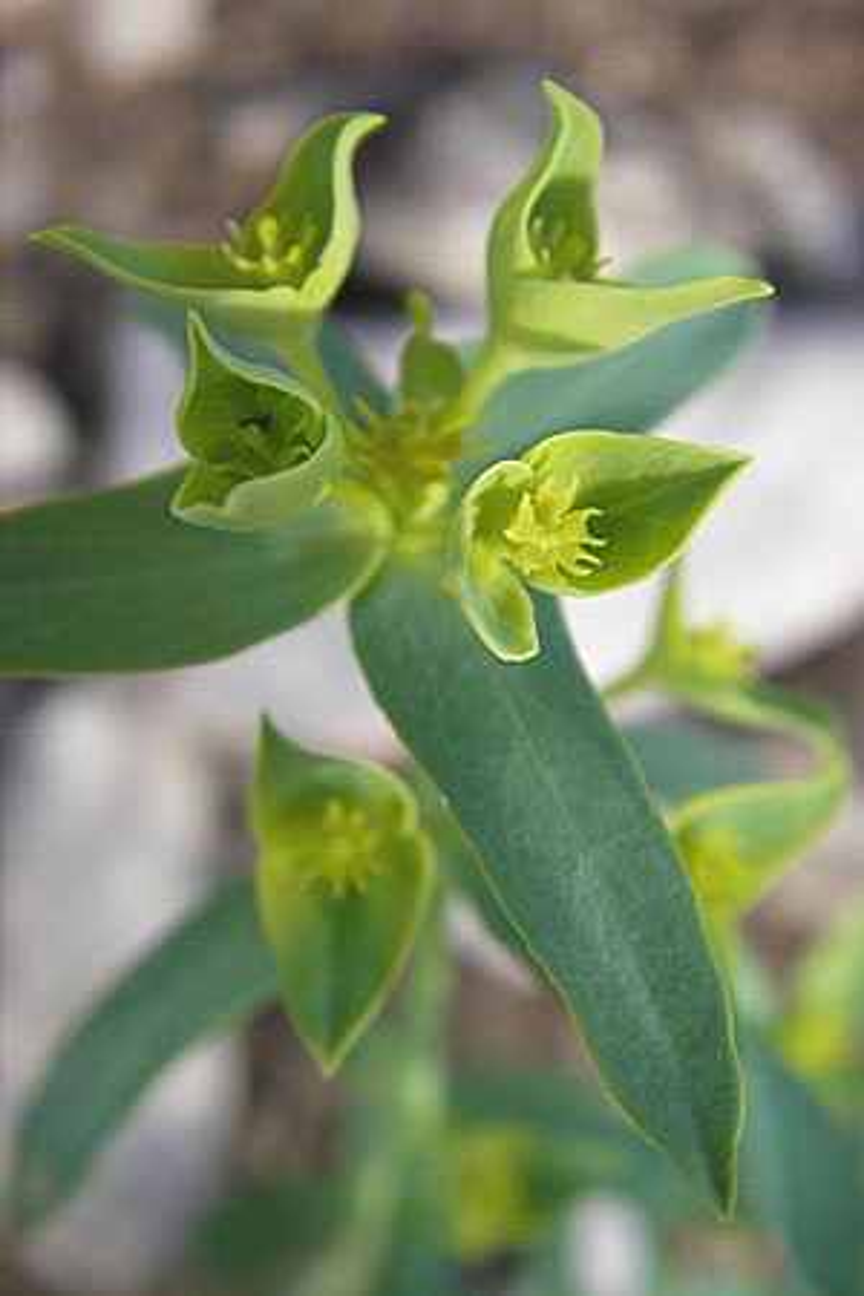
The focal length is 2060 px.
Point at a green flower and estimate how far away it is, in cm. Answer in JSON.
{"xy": [257, 249], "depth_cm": 11.4}
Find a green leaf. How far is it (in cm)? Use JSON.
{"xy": [571, 859], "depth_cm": 10.6}
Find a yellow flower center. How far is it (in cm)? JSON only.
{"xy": [341, 851], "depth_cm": 11.9}
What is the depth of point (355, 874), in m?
0.120
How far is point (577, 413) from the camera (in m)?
0.128
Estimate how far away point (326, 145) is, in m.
0.110
